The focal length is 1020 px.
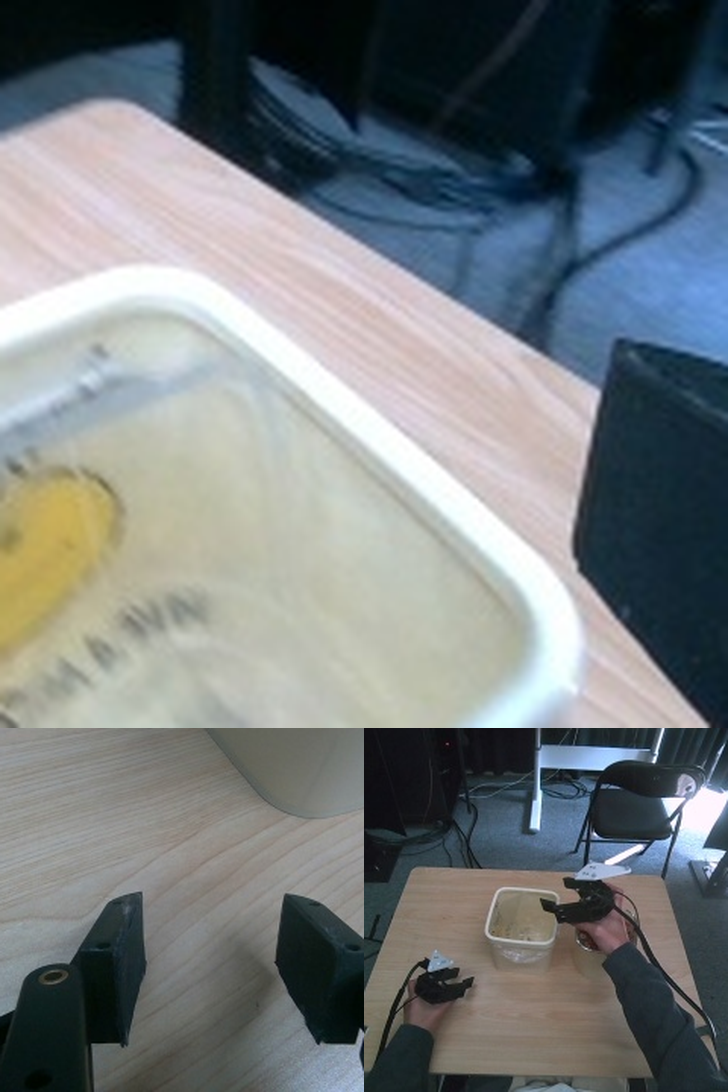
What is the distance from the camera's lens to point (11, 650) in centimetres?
31.9

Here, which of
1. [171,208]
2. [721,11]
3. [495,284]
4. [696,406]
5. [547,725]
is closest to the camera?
[696,406]

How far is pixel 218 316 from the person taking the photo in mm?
269

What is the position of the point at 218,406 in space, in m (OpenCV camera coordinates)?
(-0.041, 0.012, 0.285)

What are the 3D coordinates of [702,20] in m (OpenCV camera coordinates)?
(0.423, -0.445, 1.457)

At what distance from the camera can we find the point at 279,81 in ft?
5.479

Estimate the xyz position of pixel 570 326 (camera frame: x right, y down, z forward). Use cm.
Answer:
(27.6, -5.3, 153.7)

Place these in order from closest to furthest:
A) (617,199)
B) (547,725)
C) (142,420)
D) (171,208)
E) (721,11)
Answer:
(547,725) → (142,420) → (171,208) → (721,11) → (617,199)

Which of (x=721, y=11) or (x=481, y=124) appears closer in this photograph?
(x=721, y=11)

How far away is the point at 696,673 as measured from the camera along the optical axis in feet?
0.310

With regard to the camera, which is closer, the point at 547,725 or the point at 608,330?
the point at 547,725

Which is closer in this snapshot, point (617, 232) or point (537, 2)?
point (537, 2)

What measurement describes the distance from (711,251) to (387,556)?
1564 millimetres

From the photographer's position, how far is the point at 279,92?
5.489 feet

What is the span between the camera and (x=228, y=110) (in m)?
1.634

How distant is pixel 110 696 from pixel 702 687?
0.884ft

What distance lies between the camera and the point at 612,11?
1.562 m

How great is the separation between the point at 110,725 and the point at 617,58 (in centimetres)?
155.5

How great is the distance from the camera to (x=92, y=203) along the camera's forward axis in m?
0.548

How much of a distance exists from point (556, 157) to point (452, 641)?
4.960 feet

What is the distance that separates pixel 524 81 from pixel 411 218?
0.844 feet

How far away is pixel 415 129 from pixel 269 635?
135.1 centimetres

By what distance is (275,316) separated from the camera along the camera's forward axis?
1.630 ft
